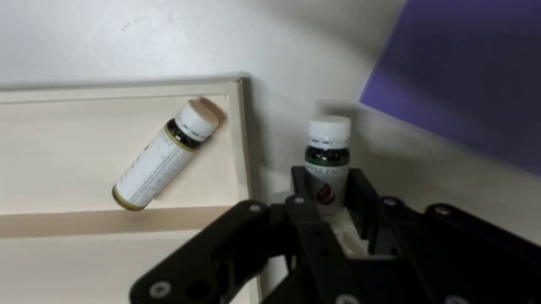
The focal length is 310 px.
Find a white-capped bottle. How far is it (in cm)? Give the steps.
Position in the image: (156, 169)
Edge pixels: (122, 206), (212, 102)
Size in the image = sqrt((212 - 122)^2 + (206 - 102)^2) = 138 px
Physical size: about 8.3 cm
Distance from the camera = focal length * physical size / size in the image = 310 * 8.3 / 138 = 18.6 cm
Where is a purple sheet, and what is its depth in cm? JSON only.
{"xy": [456, 76], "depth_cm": 18.2}
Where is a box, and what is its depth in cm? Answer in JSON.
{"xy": [242, 139], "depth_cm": 17.5}
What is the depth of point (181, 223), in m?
0.201
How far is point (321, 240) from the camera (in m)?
0.095
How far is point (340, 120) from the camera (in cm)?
16.0
